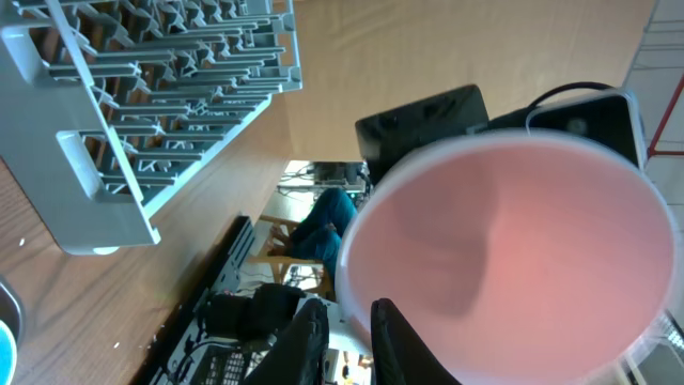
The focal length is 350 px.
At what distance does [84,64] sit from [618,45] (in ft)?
3.006

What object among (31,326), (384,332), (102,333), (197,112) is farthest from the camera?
(197,112)

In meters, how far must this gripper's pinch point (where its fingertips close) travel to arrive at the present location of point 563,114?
0.144

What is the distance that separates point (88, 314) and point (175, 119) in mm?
255

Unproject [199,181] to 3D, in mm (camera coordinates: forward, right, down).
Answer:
(534, -224, -18)

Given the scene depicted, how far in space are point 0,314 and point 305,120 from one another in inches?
28.49

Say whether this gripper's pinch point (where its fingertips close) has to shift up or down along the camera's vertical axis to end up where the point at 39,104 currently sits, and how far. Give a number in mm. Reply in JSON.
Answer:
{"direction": "up", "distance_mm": 96}

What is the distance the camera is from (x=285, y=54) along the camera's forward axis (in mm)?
719

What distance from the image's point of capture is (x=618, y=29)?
0.700 m

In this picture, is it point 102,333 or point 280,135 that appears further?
point 280,135

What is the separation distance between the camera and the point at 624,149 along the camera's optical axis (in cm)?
15.3

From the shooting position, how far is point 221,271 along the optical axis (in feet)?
1.843

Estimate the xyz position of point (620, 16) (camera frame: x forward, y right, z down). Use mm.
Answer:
(689, 552, -353)

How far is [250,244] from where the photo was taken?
68.3 cm

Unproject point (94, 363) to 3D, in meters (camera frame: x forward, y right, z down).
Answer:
(0.359, -0.261, 0.178)

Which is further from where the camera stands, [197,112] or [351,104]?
[351,104]

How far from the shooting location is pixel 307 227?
1.999 meters

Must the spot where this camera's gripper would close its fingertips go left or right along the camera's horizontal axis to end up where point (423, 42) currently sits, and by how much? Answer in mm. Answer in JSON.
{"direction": "right", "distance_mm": 176}

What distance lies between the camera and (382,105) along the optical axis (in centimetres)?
86.1

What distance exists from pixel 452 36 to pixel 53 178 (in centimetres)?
74.4

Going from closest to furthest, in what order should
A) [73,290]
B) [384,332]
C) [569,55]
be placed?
1. [384,332]
2. [73,290]
3. [569,55]

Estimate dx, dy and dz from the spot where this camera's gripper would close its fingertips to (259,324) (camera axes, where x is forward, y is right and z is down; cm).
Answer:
(38.1, -11.7, 14.7)

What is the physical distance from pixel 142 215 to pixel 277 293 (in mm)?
256

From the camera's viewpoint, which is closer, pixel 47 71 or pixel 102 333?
pixel 47 71

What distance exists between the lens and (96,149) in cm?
28.8

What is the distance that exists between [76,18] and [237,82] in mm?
264

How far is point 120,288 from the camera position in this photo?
0.390m
